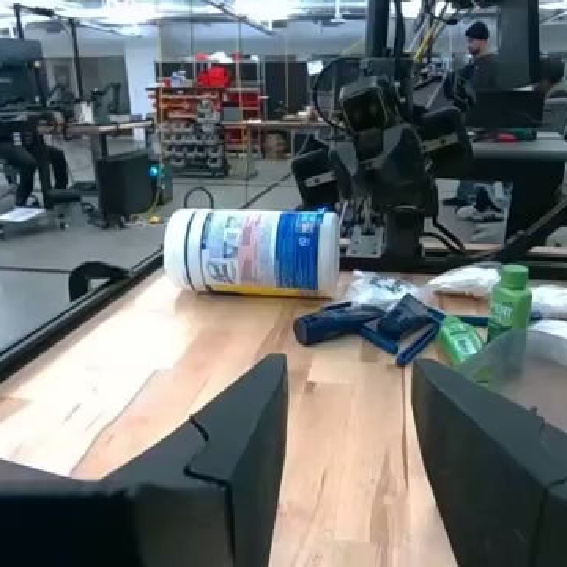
> Sweeping a vertical line from the image's left edge toward its right, would it reach the sticks seen at (370, 325) before the upright bottle seen at (507, 303)?
yes
> If the arm reached for the image centre instead of the sticks seen at (370, 325), which way would it be off from the sticks seen at (370, 325), right or left?
left
> To centre the upright bottle seen at (507, 303) in a zoomed-in view, which direction should the image itself be dragged, right or left?
left
